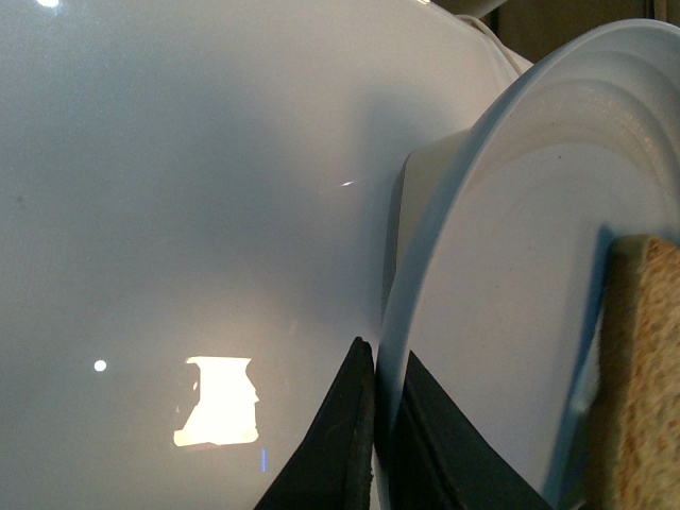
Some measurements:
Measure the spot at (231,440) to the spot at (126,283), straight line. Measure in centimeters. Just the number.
16.3
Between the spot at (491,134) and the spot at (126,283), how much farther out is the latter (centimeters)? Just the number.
25.3
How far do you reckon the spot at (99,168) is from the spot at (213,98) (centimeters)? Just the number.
11.9
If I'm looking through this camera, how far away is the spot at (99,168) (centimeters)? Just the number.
33.5
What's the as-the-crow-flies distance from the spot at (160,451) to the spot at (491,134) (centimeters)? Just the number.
36.0
